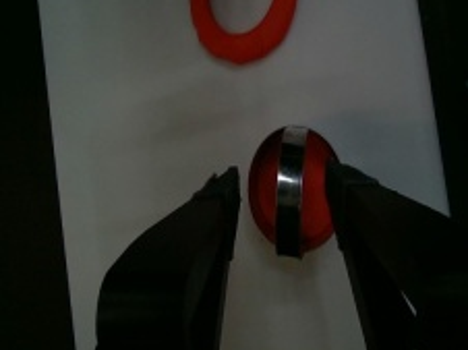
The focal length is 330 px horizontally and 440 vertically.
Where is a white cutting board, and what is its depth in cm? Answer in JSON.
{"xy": [141, 114], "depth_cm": 22.4}
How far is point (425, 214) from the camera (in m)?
0.091
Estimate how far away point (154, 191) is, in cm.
22.1
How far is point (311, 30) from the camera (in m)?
0.205
